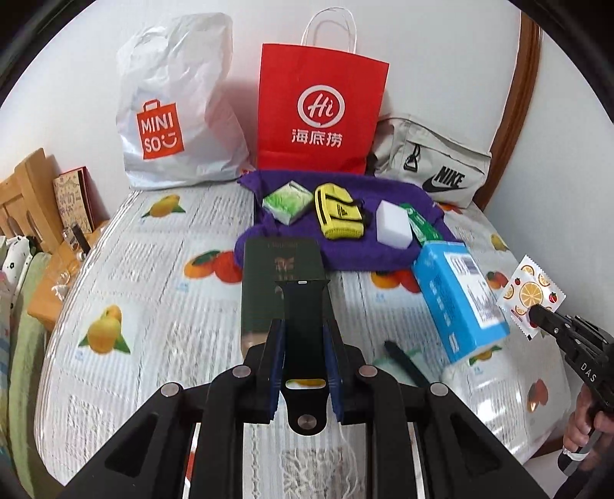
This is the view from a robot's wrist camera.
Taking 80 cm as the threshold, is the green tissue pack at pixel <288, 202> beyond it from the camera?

no

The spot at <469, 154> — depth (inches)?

Maybe 17 in.

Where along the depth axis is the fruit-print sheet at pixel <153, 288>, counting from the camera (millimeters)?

It's roughly 249 mm from the lens.

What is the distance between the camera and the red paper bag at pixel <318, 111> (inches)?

About 14 in.

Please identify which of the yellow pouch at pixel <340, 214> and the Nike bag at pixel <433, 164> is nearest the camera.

The yellow pouch.

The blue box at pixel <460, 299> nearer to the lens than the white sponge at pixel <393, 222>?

yes

